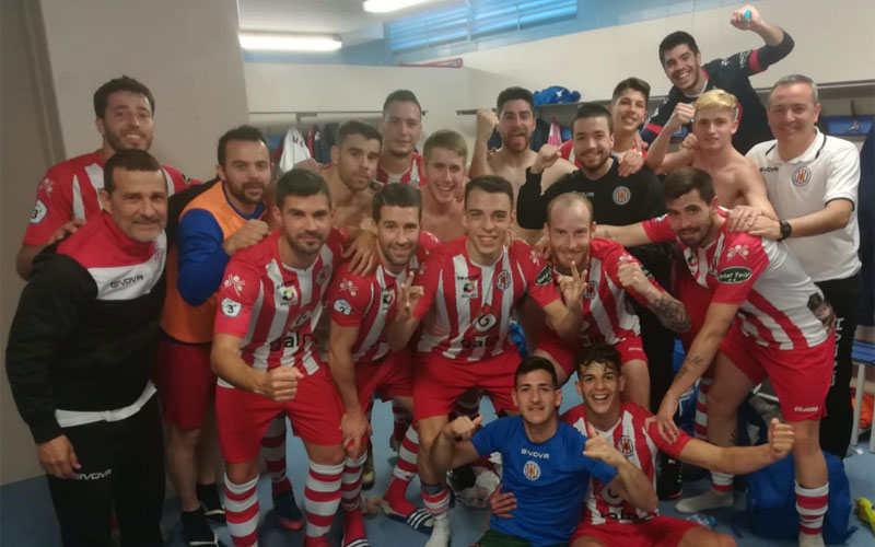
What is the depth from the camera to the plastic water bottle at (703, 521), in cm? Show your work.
Opposite edges: (687, 517), (715, 528)
True size parallel to the image plane ≈ 13.9 cm
Size in the image = √((715 - 687)² + (528 - 517)²) = 30 px
Focal length ≈ 590 px
Distance from the camera = focal length · true size / size in the image = 590 · 13.9 / 30 = 273.4 cm
